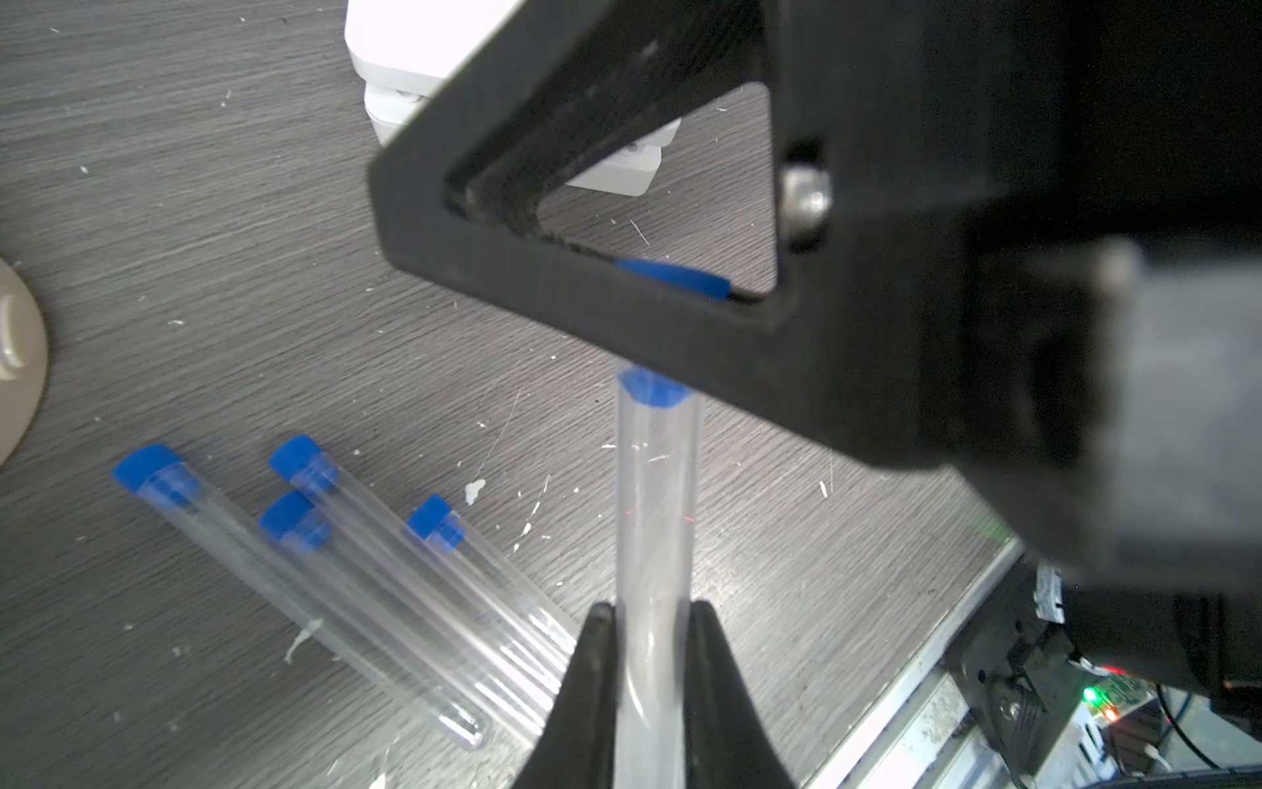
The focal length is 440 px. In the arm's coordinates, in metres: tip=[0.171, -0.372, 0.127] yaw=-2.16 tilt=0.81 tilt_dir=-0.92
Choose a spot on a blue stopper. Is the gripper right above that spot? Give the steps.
Blue stopper: pixel (300, 461)
Where the gripper would land: (558, 574)
Gap right in the image ≈ -0.103 m
Gap up in the image ≈ 0.043 m
Image right, in the arm's axes = (cos(yaw), sin(yaw)) = (cos(-2.16), sin(-2.16)) = (-0.556, -0.831)
Image up, in the arm's axes = (-sin(yaw), cos(yaw)) = (0.831, -0.556)
Move = gap right · image right + gap up · image up = -0.103 · (-0.556, -0.831) + 0.043 · (0.831, -0.556) = (0.093, 0.062) m
Goal = tip + move = (0.171, -0.372) + (0.093, 0.062) = (0.264, -0.310) m
Distance to move = √(0.093² + 0.062²) = 0.112 m
Lined up (within 0.02 m)? 0.112 ≥ 0.02, so no
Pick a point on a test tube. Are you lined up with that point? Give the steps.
Test tube: pixel (151, 472)
Where the gripper would land: (558, 574)
Gap right in the image ≈ -0.147 m
Gap up in the image ≈ 0.039 m
Image right, in the arm's axes = (cos(yaw), sin(yaw)) = (cos(-2.16), sin(-2.16)) = (-0.556, -0.831)
Image up, in the arm's axes = (-sin(yaw), cos(yaw)) = (0.831, -0.556)
Move = gap right · image right + gap up · image up = -0.147 · (-0.556, -0.831) + 0.039 · (0.831, -0.556) = (0.114, 0.100) m
Goal = tip + move = (0.171, -0.372) + (0.114, 0.100) = (0.285, -0.272) m
Distance to move = √(0.114² + 0.100²) = 0.152 m
Lined up (within 0.02 m)? 0.152 ≥ 0.02, so no
